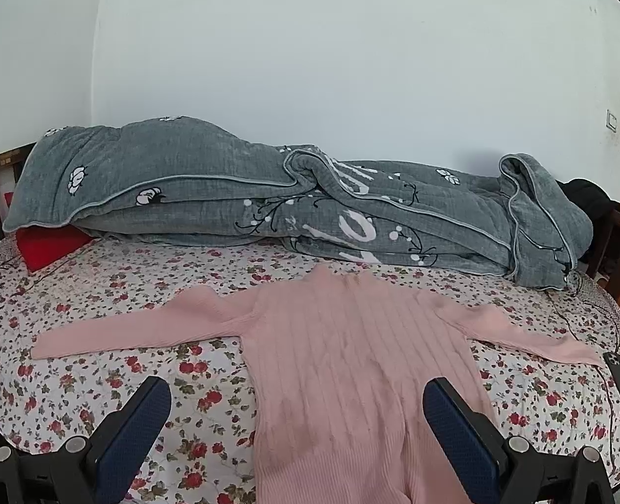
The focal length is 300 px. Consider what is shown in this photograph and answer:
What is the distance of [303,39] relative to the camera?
2.755ft

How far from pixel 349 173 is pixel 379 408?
2.171 ft

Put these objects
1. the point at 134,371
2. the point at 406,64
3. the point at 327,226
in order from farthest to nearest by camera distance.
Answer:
the point at 406,64
the point at 327,226
the point at 134,371

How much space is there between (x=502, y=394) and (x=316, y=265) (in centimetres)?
44.5

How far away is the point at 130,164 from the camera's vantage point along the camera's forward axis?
2.112 feet

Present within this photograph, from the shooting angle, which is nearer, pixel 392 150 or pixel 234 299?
pixel 234 299

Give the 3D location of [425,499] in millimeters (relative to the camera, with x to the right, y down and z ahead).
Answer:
(137, 272, 241)

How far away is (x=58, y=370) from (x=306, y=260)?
1.873 feet

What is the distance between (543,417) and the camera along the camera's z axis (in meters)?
0.303

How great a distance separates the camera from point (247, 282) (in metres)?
0.612

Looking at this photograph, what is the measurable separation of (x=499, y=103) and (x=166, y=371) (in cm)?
125.6

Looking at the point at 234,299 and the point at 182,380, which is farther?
the point at 234,299

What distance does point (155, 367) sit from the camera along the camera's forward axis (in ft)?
1.211

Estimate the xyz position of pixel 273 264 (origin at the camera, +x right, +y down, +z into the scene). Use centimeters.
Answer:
(-8.3, 2.7, 69.3)

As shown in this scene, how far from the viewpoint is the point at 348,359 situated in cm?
41.4

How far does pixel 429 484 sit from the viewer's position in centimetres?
25.5

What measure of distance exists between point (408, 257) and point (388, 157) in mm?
423

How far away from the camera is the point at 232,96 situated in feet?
3.032

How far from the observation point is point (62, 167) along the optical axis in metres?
0.612

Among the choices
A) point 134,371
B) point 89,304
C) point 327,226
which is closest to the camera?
point 134,371

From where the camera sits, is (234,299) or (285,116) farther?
(285,116)

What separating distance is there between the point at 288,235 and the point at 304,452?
1.706ft

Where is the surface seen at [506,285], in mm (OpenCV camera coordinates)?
(534, 72, 697)
